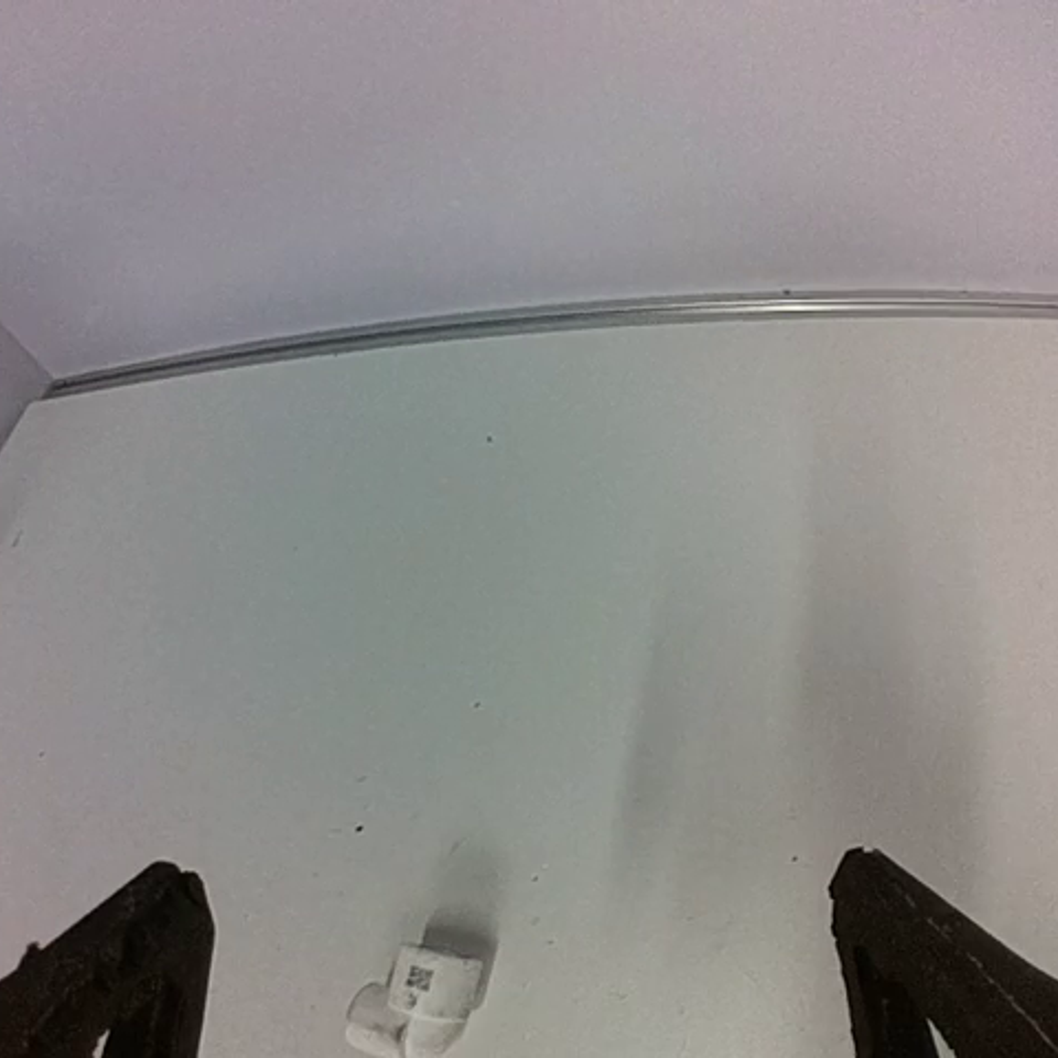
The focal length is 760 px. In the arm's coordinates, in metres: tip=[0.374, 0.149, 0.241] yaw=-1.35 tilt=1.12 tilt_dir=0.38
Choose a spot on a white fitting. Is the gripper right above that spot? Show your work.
White fitting: pixel (411, 1015)
Spot straight below the gripper: (696, 971)
Error right in the picture ≈ -0.118 m
Error up in the picture ≈ -0.017 m
Picture right, in the arm's axes = (cos(yaw), sin(yaw)) = (cos(-1.35), sin(-1.35)) = (0.219, -0.976)
Picture up, in the arm's axes = (-sin(yaw), cos(yaw)) = (0.976, 0.219)
Move = error right × picture right + error up × picture up = -0.118 × (0.219, -0.976) + (-0.017) × (0.976, 0.219) = (-0.042, 0.111) m
Goal = tip + move = (0.374, 0.149) + (-0.042, 0.111) = (0.332, 0.260) m
Length of the move = √((-0.042)² + 0.111²) = 0.119 m
Lined up (within 0.02 m)? 0.119 ≥ 0.02, so no
